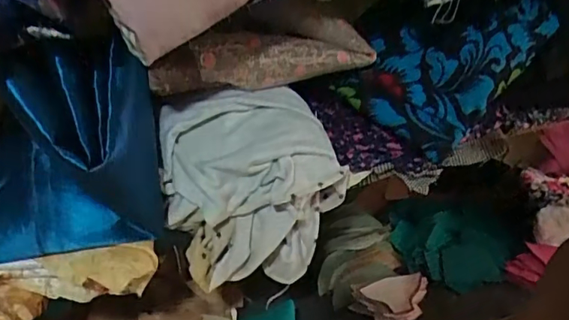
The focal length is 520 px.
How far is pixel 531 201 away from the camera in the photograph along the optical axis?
0.779m

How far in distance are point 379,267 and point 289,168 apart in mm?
323

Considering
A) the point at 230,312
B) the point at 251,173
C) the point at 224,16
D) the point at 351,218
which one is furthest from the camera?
the point at 351,218

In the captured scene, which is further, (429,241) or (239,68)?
(429,241)

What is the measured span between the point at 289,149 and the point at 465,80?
20.9 cm

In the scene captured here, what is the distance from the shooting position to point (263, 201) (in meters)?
0.521

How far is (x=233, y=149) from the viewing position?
1.675 feet

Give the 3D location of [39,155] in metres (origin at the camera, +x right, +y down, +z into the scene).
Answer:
(-0.239, -0.004, 0.504)

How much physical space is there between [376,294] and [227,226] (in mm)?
299

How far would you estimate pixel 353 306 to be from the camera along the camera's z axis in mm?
730

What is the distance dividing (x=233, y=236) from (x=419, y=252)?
346mm

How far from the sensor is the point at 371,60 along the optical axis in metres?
0.583

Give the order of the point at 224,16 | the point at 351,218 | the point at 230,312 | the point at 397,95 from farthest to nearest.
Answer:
1. the point at 351,218
2. the point at 230,312
3. the point at 397,95
4. the point at 224,16

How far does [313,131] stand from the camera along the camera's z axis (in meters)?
0.543

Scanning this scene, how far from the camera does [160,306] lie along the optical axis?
0.738 m

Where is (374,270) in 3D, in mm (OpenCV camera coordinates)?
(133, 162, 758)

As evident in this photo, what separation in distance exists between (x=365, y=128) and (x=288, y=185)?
0.132 m

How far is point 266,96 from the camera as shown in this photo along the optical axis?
0.554m

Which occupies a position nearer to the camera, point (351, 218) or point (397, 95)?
point (397, 95)

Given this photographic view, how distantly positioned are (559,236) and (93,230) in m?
0.636

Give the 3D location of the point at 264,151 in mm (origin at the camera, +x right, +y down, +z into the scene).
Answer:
(-19, -8, 504)

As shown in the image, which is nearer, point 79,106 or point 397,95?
point 79,106

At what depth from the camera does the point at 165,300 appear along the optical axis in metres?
0.740
